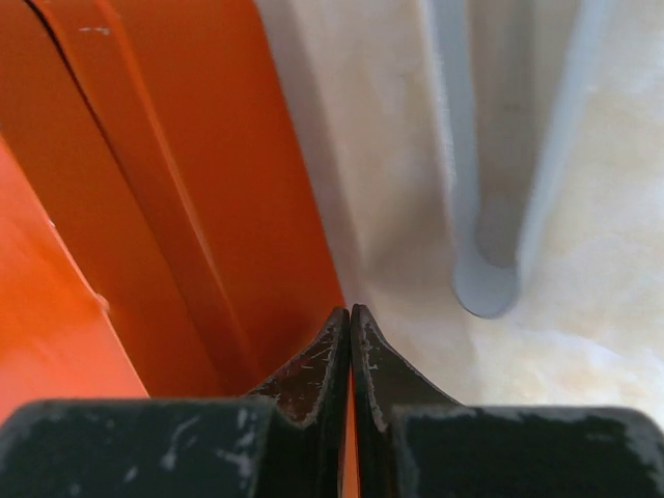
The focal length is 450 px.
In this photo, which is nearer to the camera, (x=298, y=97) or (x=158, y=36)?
(x=158, y=36)

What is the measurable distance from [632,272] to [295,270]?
0.319ft

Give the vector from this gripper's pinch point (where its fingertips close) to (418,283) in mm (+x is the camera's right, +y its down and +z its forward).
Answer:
(23, -10, 1)

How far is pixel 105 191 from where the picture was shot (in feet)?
0.313

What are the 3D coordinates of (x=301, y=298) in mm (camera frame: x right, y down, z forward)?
(-10, 16, 147)

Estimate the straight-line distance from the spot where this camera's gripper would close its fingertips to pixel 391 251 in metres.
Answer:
0.025

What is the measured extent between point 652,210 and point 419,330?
82 mm

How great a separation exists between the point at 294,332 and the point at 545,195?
84mm

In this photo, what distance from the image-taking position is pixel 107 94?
9.6 centimetres

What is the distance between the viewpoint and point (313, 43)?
0.128 meters

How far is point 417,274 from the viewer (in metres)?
0.149

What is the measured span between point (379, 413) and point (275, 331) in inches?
2.83

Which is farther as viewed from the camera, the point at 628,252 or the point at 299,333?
the point at 299,333

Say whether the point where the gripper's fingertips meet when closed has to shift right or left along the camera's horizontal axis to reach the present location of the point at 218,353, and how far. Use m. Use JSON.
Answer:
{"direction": "left", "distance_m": 0.036}

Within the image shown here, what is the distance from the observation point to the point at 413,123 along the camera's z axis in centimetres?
12.5

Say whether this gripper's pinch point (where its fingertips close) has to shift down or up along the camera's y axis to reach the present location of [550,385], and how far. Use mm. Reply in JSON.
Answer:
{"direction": "down", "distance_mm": 24}

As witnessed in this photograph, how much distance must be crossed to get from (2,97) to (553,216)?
125 millimetres

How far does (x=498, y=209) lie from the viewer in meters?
0.125

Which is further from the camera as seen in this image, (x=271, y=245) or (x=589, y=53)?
(x=271, y=245)

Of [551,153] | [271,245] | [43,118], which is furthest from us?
[271,245]

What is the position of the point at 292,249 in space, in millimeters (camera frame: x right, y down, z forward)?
(-12, 0, 143)

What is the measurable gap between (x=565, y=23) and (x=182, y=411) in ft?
0.361

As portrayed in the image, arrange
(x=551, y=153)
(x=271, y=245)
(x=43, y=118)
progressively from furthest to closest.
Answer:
(x=271, y=245)
(x=551, y=153)
(x=43, y=118)

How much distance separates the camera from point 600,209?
0.112 m

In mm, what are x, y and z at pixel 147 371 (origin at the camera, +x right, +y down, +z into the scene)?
(-41, 28, 104)

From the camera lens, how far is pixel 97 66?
3.69 inches

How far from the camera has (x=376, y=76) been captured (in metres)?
0.124
